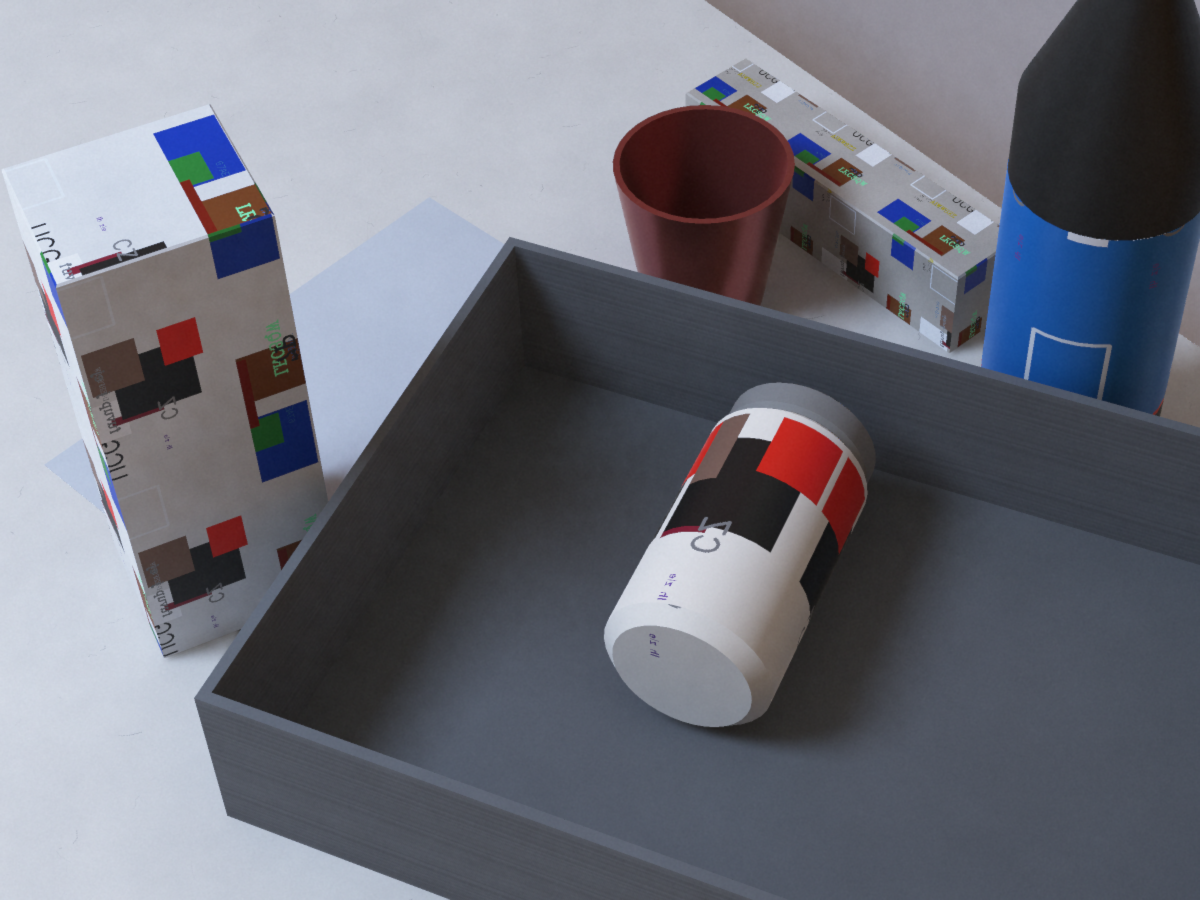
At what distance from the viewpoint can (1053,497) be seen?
91.3 centimetres

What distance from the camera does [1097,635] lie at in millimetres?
882

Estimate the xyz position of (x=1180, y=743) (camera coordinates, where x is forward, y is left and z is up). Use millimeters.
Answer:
(847, -220, -111)

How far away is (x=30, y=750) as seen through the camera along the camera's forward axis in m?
0.866

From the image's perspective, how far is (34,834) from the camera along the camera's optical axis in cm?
84.0

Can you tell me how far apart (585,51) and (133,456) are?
43.1cm

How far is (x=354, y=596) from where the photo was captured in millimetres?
886

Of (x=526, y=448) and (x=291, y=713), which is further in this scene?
(x=526, y=448)

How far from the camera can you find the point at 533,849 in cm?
76.2

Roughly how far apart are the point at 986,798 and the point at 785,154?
30.2 centimetres

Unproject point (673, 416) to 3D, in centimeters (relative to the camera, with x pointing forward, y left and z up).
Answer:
(97.0, -3.2, 1.5)

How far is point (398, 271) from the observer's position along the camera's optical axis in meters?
1.043

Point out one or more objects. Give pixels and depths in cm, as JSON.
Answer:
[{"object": "box", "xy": [177, 363], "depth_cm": 78.9}]

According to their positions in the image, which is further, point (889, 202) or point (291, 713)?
point (889, 202)

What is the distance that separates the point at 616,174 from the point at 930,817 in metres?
0.313

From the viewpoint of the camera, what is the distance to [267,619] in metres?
0.815

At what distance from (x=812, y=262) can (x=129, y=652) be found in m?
0.362

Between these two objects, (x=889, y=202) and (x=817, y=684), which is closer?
(x=817, y=684)
